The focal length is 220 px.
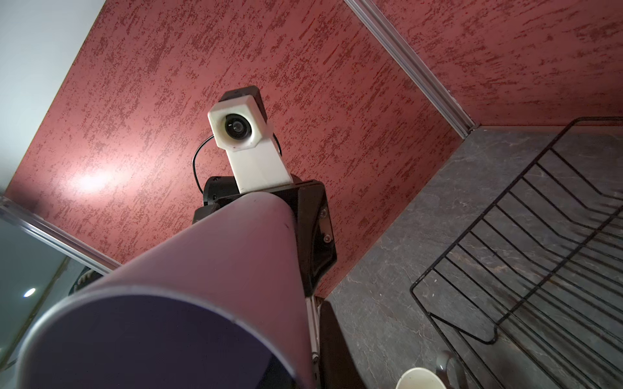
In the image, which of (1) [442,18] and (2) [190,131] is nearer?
(1) [442,18]

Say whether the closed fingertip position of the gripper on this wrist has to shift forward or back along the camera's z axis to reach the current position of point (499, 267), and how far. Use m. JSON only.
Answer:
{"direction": "forward", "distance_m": 0.286}

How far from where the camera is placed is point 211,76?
59.8 cm

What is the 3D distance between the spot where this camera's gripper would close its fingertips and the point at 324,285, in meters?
0.761

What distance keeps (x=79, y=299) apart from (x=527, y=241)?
0.536 meters

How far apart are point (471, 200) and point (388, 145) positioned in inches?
10.67

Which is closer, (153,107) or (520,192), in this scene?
(520,192)

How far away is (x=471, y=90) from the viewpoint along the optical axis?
563 millimetres

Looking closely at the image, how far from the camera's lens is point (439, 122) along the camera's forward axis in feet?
2.247

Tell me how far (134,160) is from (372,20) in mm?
756

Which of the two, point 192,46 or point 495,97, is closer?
point 495,97

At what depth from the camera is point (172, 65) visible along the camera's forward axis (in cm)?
58.3

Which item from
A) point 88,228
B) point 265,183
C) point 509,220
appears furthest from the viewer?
point 88,228

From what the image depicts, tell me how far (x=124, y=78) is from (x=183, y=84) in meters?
0.150

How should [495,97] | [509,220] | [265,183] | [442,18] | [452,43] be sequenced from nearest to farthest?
[265,183] < [509,220] < [442,18] < [452,43] < [495,97]

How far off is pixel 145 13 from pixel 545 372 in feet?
3.193

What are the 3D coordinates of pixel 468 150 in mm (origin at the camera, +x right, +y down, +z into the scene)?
(442, -99, 602)

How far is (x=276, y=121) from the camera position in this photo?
2.107 feet

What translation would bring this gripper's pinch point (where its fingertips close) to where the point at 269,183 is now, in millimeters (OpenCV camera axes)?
(-32, -55, 92)

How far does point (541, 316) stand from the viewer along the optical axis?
30.5 cm

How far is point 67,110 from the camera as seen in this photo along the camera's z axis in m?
0.587

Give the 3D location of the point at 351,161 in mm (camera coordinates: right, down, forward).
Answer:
(137, -82, 692)

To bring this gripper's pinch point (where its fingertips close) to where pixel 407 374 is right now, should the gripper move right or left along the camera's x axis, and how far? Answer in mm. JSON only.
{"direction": "right", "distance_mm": 139}

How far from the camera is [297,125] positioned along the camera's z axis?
0.649 meters

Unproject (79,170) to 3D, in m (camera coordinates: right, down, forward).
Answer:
(-0.658, -0.050, 0.628)

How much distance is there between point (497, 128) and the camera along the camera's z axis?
1.850ft

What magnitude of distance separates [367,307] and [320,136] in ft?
1.517
